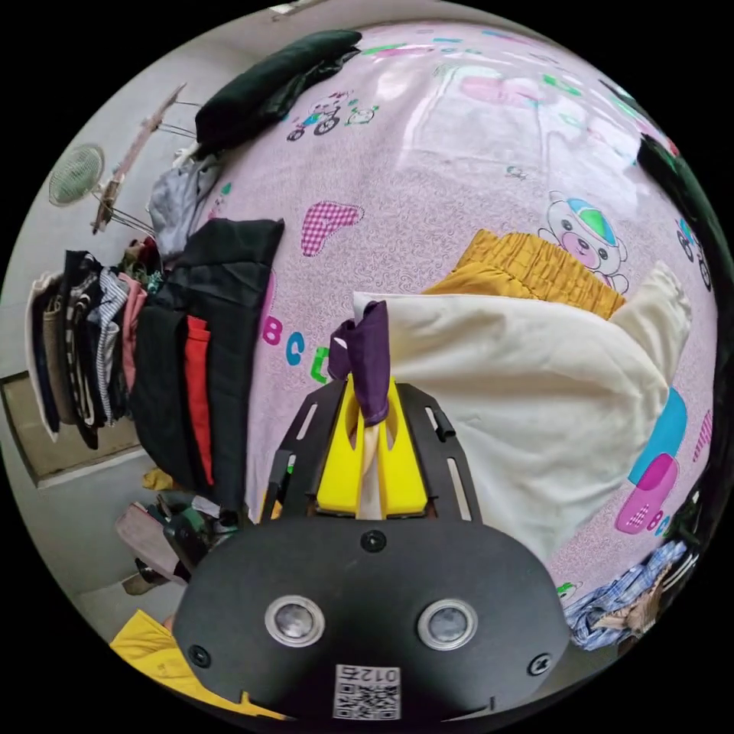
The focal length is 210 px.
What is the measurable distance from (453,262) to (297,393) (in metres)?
0.227

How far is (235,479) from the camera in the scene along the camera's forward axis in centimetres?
33.3

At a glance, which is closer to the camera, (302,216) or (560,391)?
(560,391)

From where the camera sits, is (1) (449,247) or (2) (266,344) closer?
(1) (449,247)

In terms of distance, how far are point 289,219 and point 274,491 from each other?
33.7cm

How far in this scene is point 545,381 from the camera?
12.1cm

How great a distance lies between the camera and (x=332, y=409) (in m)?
0.092

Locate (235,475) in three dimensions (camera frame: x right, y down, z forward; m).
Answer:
(-0.252, 0.186, 0.331)

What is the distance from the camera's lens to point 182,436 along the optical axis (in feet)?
0.858

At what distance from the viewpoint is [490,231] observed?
15.8 centimetres

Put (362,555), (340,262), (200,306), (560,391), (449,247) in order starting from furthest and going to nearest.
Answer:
(200,306), (340,262), (449,247), (560,391), (362,555)

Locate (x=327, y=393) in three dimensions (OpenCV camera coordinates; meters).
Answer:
(-0.020, 0.009, 0.102)

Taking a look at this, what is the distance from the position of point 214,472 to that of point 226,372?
212 mm

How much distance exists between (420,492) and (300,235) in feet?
1.011

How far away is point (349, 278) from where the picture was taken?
217 mm

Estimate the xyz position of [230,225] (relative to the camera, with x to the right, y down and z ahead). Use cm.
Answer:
(-22.3, -23.9, 25.1)

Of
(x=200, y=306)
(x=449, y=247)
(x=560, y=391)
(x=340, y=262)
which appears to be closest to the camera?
(x=560, y=391)

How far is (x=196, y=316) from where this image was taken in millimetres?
278

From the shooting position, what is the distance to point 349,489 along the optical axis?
0.062 metres

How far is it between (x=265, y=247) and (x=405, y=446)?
30.9cm

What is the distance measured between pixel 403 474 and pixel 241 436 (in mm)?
345

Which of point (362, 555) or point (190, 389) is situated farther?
point (190, 389)

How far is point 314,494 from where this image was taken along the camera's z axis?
60 mm
